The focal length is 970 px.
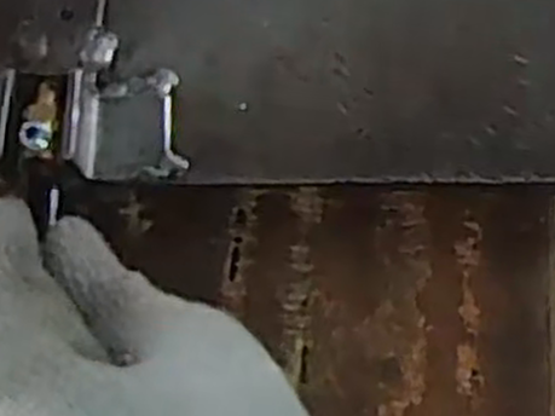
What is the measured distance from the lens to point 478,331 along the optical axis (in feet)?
0.889

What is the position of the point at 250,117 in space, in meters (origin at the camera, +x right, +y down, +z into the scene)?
(-0.008, -0.026, 0.280)

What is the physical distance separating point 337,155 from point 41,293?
95 millimetres

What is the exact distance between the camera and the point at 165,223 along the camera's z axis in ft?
0.947

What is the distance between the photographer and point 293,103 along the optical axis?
0.280m

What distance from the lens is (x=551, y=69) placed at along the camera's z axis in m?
0.276

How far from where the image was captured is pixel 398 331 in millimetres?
273

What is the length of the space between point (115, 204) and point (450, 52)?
0.108 m

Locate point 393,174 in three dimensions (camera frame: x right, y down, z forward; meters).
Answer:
(0.033, -0.009, 0.271)

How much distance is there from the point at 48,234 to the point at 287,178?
6.6cm

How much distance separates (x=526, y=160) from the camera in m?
0.268

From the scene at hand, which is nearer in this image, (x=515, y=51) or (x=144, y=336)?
(x=144, y=336)

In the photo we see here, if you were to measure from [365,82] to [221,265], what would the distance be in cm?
6.7

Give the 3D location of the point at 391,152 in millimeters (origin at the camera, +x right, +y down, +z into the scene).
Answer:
(32, -15, 272)

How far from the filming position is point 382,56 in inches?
11.08

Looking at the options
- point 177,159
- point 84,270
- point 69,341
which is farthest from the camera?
point 177,159

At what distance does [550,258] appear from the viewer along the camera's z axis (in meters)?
0.275

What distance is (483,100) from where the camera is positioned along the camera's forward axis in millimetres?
275

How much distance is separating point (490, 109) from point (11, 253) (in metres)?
0.136

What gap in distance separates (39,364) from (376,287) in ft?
0.367

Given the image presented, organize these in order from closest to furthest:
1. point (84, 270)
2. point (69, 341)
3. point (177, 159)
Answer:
point (69, 341) → point (84, 270) → point (177, 159)

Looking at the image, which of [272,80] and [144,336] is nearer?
[144,336]
